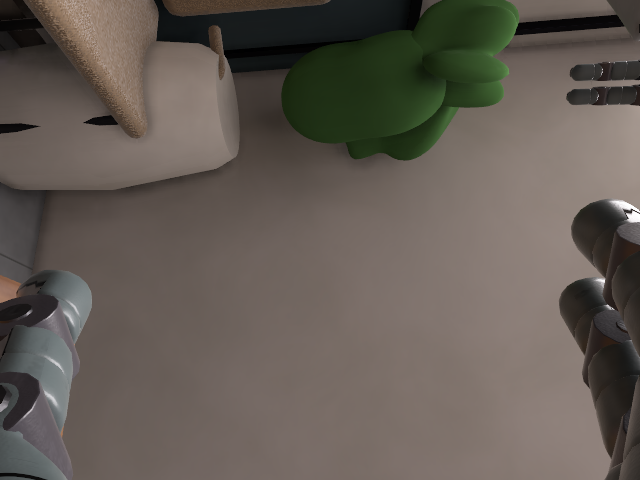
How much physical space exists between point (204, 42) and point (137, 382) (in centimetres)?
109.3

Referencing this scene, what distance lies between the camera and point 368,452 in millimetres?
1208

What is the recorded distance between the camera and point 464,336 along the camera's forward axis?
51.25 inches

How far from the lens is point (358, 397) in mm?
1258

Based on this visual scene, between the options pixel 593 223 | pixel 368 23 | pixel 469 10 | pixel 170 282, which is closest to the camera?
pixel 593 223

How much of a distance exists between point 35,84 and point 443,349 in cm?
128.9

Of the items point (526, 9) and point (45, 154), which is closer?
point (45, 154)

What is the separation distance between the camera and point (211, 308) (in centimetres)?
136.9

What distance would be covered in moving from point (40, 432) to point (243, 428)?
4.170ft

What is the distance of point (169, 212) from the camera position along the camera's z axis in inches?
58.73

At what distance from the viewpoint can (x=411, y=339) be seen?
1.31m

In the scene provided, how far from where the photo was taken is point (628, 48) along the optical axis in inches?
64.22

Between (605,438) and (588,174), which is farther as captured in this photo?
(588,174)

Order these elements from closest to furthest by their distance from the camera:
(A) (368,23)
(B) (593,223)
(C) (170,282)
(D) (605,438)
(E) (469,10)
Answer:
(D) (605,438) < (B) (593,223) < (E) (469,10) < (C) (170,282) < (A) (368,23)

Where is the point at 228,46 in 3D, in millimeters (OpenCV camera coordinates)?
(-309, -654, 1565)

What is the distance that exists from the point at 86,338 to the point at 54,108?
64.8cm

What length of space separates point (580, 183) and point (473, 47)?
593mm

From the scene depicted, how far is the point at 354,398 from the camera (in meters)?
1.26

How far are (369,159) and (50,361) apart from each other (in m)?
1.48

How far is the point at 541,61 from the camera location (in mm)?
1631

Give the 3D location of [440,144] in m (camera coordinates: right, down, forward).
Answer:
(0.398, -0.316, 1.530)

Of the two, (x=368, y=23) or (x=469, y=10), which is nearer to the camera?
(x=469, y=10)

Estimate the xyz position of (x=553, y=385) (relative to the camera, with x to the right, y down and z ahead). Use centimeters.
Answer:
(62.7, 39.1, 124.3)
